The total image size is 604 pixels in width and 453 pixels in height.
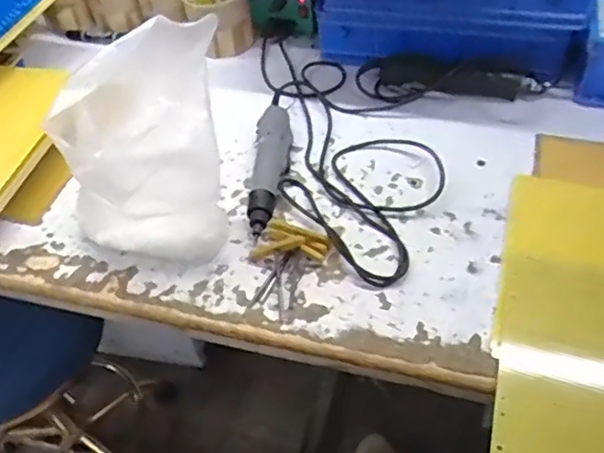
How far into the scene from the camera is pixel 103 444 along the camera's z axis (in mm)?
1195

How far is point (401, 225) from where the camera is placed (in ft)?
2.221

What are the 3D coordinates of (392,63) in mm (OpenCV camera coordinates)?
(123, -221, 811)

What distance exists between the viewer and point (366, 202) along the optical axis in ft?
2.287

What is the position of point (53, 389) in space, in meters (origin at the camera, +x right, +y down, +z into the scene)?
(-0.366, 0.241, 0.884)

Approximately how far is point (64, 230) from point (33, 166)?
3.38 inches

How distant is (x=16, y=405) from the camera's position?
866 mm

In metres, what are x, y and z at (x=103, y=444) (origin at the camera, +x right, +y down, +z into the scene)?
(-0.395, 0.434, 1.195)

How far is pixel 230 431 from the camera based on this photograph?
1.287 m

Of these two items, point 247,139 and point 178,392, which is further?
point 178,392

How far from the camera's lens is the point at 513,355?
0.564 metres

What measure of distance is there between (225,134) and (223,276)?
0.248 meters

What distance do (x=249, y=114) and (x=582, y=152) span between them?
43.1cm

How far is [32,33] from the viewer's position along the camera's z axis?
3.198 ft

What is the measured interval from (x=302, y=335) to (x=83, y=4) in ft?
2.164

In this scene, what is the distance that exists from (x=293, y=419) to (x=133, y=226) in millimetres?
789

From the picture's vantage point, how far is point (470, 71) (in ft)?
2.639

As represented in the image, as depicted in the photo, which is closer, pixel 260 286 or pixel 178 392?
pixel 260 286

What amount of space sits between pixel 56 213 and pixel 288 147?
293 mm

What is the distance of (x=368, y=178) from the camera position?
0.724 m

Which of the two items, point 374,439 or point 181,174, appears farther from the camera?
point 374,439

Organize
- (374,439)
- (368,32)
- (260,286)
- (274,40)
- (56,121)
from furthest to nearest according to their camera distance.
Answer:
(374,439)
(274,40)
(368,32)
(260,286)
(56,121)

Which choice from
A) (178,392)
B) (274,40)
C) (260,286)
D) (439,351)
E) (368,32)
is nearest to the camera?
(439,351)
